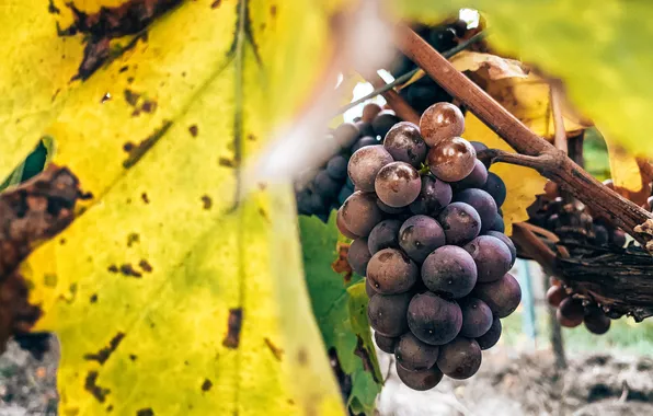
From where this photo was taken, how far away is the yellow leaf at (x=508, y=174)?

0.280 metres

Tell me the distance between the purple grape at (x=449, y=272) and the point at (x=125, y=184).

0.092 metres

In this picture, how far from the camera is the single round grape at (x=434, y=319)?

0.231 metres

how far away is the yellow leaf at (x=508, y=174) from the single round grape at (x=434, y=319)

0.070 metres

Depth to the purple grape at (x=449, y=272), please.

0.228 metres

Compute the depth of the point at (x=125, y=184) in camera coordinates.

0.178 metres

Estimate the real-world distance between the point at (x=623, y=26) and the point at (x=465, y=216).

0.117 metres

